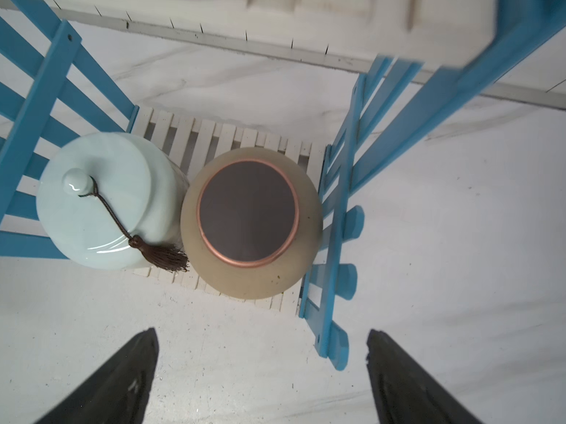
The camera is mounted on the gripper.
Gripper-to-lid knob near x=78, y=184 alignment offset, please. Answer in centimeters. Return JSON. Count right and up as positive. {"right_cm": -14.2, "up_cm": 1.9}
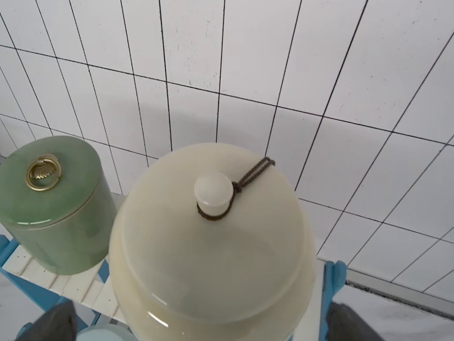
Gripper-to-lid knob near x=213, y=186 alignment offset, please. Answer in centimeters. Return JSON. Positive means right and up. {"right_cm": 0.5, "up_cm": 0.7}
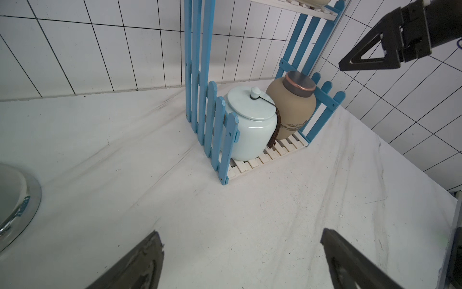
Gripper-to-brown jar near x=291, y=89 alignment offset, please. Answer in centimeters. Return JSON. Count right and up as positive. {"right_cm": 11.2, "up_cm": 3.0}
